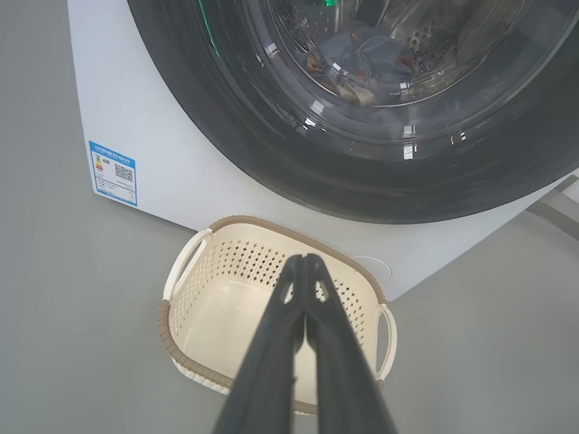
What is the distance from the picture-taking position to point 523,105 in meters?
0.258

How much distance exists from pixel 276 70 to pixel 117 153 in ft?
0.872

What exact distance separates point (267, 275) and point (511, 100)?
0.423 meters

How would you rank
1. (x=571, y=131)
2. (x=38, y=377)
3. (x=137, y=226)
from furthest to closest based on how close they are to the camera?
(x=137, y=226), (x=38, y=377), (x=571, y=131)

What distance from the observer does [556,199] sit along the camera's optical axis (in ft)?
4.069

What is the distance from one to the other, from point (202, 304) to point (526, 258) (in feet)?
3.422

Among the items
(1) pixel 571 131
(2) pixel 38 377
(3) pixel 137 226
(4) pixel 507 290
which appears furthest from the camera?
(4) pixel 507 290

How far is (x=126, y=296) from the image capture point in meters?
0.448

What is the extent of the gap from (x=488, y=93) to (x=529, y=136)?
0.064 meters

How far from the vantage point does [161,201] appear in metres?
0.490

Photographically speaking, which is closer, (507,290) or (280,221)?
(280,221)

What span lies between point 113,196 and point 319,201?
35.3 centimetres

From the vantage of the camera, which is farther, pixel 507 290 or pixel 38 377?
pixel 507 290

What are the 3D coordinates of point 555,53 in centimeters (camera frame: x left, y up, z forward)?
(-23.4, 14.5, 22.8)

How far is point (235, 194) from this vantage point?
0.448 meters

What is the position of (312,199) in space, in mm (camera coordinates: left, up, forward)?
(-30, 21, 375)

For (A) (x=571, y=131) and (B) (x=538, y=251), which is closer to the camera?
(A) (x=571, y=131)

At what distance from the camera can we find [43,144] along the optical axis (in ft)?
1.799

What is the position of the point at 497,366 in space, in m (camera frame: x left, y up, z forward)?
(-0.452, -0.328, 0.600)

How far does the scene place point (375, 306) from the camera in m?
0.449

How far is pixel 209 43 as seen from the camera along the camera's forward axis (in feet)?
0.904

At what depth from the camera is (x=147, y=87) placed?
345 millimetres

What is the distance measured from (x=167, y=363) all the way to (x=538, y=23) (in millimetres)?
578
